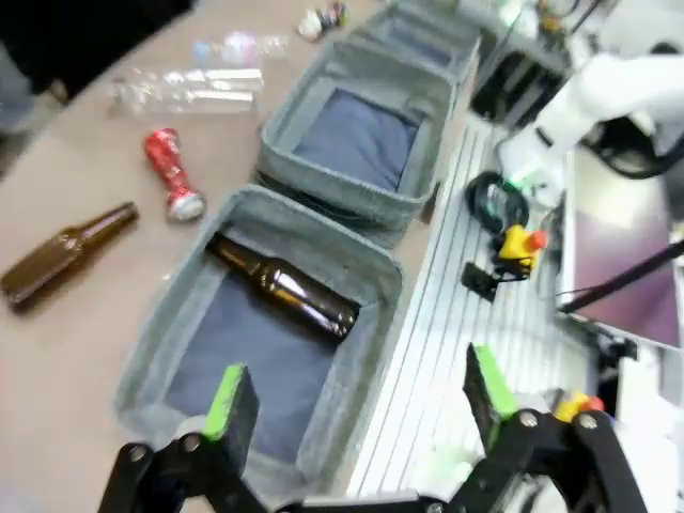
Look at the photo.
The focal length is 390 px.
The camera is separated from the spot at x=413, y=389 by 61 cm.
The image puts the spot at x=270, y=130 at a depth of 46 cm.
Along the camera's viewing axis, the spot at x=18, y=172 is 40 cm out.
